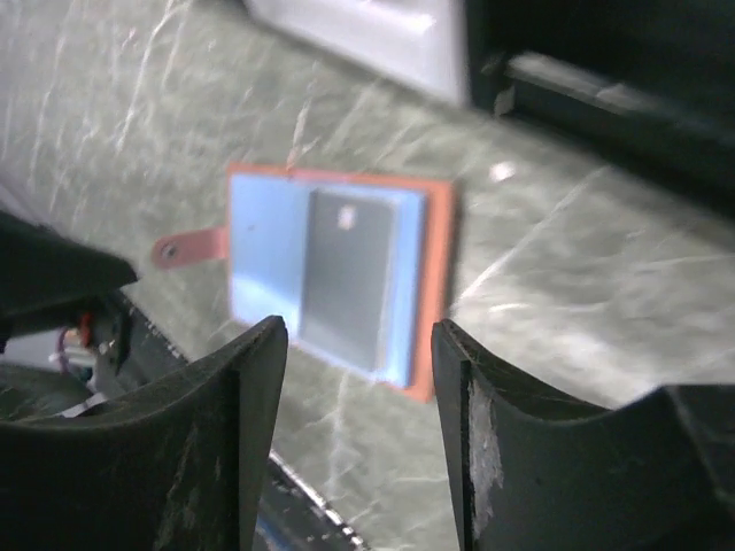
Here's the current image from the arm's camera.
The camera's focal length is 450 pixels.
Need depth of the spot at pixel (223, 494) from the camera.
approx. 9.1 cm
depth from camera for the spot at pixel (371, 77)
approx. 21.6 cm
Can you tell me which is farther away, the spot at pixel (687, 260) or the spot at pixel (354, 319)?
the spot at pixel (354, 319)
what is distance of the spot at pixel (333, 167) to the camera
approx. 23.8 cm
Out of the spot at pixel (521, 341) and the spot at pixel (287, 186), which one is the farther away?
the spot at pixel (287, 186)
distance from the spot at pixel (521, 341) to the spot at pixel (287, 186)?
approx. 14.7 cm
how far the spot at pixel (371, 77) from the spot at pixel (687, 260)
approx. 15.4 cm
